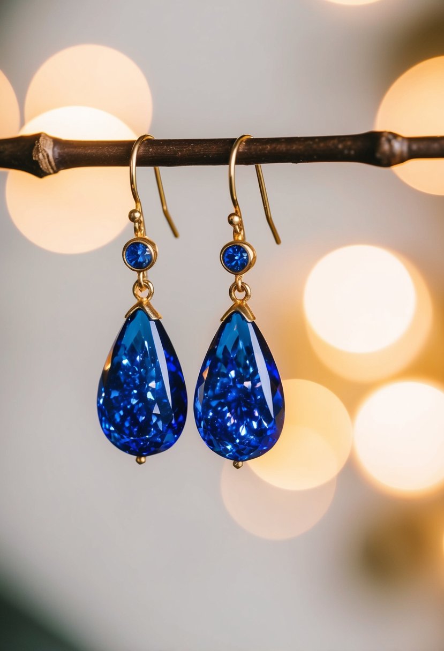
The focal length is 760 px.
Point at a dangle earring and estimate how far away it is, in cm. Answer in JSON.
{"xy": [238, 358], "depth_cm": 10.1}
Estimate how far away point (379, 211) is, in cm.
14.6
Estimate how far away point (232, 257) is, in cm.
10.1
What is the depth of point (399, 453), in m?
0.150
